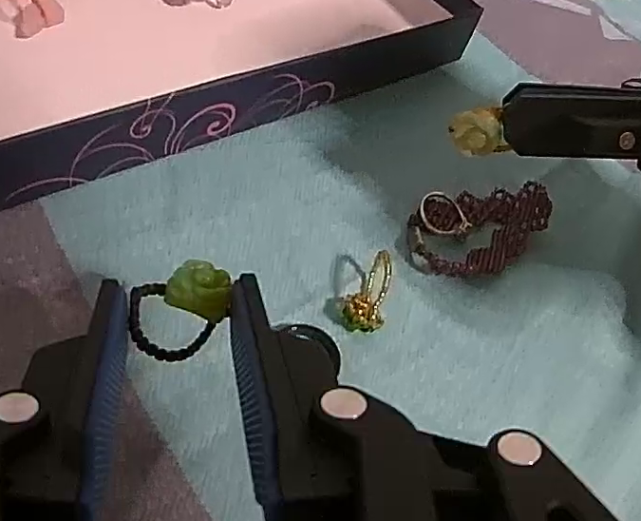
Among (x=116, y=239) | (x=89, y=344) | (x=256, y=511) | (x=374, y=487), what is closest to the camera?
(x=374, y=487)

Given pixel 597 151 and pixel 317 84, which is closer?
pixel 597 151

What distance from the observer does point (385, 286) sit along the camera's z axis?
0.576 feet

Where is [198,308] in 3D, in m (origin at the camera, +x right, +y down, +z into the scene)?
(-0.026, 0.011, 0.125)

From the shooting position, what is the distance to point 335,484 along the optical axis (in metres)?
0.077

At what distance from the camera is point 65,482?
70mm

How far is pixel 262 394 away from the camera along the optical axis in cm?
8.9

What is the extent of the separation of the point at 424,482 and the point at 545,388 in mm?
134

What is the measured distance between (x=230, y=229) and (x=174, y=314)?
36mm

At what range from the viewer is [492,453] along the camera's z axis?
0.263 ft

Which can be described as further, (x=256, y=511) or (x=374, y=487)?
(x=256, y=511)

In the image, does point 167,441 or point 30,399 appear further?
point 167,441

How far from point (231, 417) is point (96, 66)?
0.473ft

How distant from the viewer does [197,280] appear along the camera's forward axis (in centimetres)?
12.5

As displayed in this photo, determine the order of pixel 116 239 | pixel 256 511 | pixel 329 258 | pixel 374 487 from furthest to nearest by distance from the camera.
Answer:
pixel 329 258 → pixel 116 239 → pixel 256 511 → pixel 374 487

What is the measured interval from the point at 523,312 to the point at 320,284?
0.256ft

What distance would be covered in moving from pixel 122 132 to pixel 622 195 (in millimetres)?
233

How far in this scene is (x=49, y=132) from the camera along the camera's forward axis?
0.147 metres

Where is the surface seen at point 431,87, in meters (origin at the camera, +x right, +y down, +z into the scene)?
(0.054, -0.077, 0.262)

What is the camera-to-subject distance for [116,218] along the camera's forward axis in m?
0.175

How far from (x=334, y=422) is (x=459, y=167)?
0.574 ft

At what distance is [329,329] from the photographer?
17.8 cm

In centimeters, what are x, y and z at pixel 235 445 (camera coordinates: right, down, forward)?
(-2.0, 5.0, 15.0)
